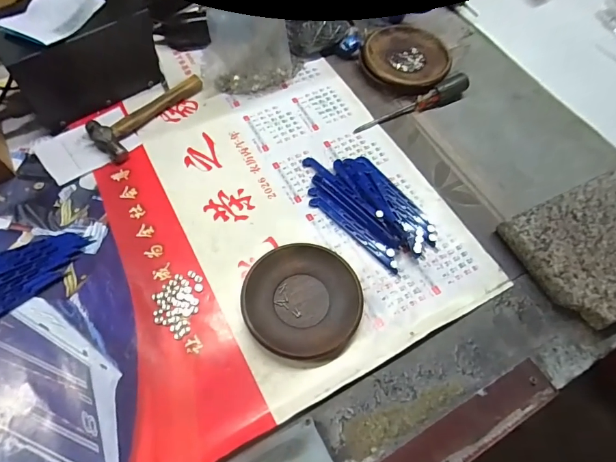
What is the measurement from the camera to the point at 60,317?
1.231ft

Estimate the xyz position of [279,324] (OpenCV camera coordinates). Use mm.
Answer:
(-28, 90, 378)

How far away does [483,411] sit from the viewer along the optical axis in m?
0.36

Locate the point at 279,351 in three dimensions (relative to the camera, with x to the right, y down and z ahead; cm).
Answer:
(-2.7, 11.0, 36.1)

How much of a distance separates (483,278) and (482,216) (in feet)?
0.25

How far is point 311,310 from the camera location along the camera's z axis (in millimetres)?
392

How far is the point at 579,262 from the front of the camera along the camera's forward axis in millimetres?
421

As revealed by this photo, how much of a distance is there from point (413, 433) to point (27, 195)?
1.544 feet

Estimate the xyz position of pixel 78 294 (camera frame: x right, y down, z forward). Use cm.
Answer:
(-22.9, 6.4, 38.5)

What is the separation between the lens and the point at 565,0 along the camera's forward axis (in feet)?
2.26

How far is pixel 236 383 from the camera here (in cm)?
36.0

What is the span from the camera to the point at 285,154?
1.602 ft

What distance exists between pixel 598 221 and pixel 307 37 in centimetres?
42.0

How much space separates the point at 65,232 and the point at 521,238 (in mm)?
485

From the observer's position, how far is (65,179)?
1.441 feet

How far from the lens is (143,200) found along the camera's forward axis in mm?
442

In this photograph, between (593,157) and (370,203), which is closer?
(370,203)

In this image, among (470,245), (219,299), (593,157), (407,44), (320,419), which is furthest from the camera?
(407,44)

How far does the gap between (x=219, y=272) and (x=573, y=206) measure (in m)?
0.39

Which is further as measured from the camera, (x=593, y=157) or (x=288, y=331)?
(x=593, y=157)

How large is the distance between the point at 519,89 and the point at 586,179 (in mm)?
175

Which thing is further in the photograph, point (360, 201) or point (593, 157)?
point (593, 157)

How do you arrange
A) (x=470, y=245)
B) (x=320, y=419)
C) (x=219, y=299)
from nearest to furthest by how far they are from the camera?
(x=320, y=419) → (x=219, y=299) → (x=470, y=245)
